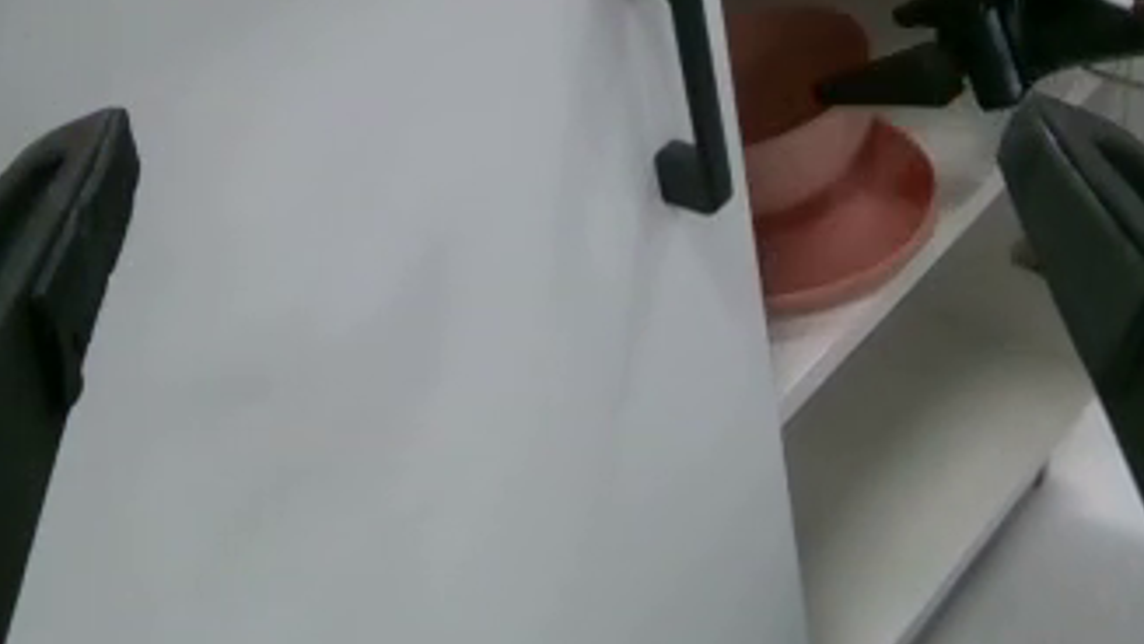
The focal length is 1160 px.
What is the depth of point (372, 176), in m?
0.286
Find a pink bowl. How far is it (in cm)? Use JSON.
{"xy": [792, 43], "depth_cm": 64.0}
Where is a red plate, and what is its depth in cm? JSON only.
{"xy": [837, 246], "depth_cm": 57.6}
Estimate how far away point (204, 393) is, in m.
0.264
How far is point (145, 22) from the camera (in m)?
0.233
